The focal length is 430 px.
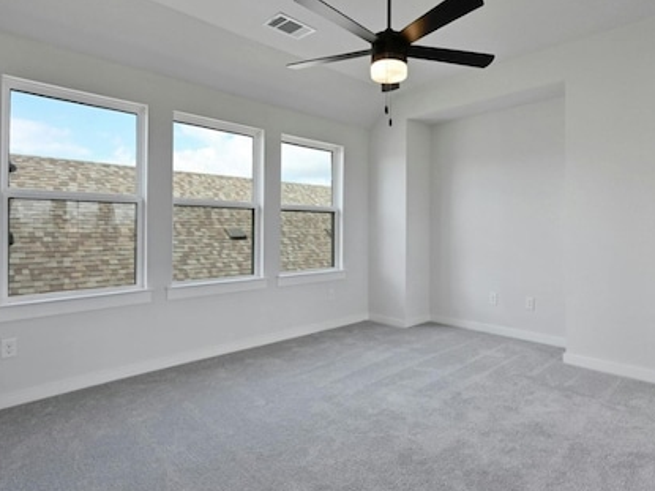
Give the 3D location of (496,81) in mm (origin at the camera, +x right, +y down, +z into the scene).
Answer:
(1645, -1590, 3964)

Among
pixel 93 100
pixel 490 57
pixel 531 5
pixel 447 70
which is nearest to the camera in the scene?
pixel 490 57

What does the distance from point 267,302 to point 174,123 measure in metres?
1.88

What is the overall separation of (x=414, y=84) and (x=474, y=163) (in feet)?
3.65

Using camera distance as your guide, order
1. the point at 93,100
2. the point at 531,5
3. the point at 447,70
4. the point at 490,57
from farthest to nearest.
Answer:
the point at 447,70, the point at 93,100, the point at 531,5, the point at 490,57

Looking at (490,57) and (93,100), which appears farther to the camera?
(93,100)

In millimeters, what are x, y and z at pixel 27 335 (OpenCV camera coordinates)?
(-1990, 596, 3195)

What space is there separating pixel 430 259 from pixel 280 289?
189cm

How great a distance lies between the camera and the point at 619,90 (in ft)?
10.2

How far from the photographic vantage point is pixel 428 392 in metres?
3.05

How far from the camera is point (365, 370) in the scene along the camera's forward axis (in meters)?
3.56

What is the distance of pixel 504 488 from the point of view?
191 cm

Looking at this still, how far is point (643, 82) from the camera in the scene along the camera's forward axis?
2.97 m

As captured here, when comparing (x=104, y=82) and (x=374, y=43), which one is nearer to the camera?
(x=374, y=43)

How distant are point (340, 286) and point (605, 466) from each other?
3376 millimetres

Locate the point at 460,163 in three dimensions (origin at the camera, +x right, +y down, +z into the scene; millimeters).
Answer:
(1567, -963, 4879)

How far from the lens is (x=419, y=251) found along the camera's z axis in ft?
16.8

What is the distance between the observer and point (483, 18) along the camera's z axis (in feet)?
10.0

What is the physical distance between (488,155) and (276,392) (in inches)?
129

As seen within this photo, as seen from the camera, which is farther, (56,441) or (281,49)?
(281,49)

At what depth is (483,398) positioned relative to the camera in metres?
2.90

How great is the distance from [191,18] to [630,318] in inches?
159

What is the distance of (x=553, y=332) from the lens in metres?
4.12
